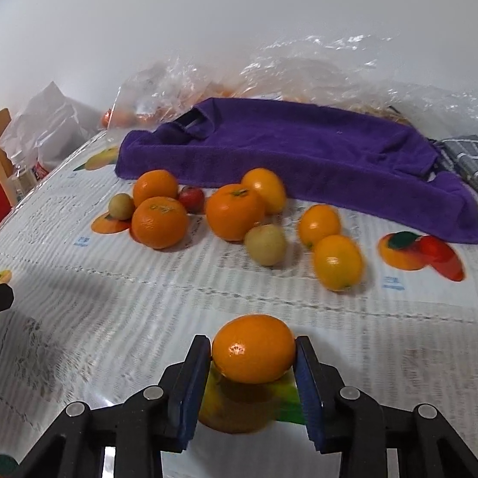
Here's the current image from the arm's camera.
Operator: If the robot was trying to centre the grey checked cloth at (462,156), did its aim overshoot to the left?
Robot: yes
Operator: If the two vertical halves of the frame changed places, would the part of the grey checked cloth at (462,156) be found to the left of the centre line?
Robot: yes
